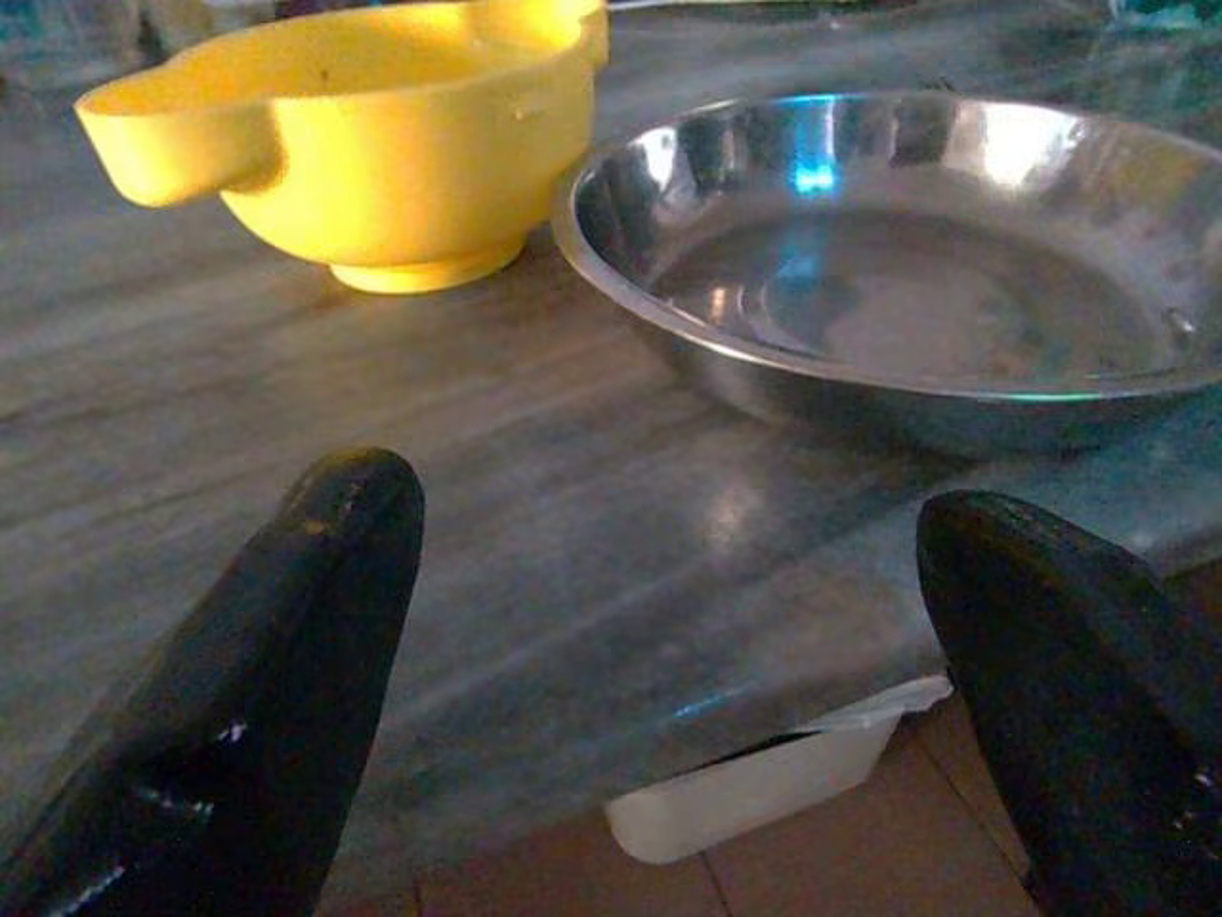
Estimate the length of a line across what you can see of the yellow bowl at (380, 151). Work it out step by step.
Physical span ~ 10.9 cm
Opposite edges: (110, 178), (591, 131)
Apparent span = sqrt((591 - 110)**2 + (178 - 131)**2) = 483 px
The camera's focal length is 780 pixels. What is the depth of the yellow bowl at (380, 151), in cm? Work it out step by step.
Distance from the camera = focal length * physical span / apparent span = 780 * 10.9 / 483 = 17.6 cm
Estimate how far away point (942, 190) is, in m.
0.221
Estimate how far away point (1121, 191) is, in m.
0.195
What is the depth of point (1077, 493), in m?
0.136
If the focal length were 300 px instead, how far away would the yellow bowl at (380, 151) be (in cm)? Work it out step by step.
Distance from the camera = focal length * physical span / apparent span = 300 * 10.9 / 483 = 6.8 cm
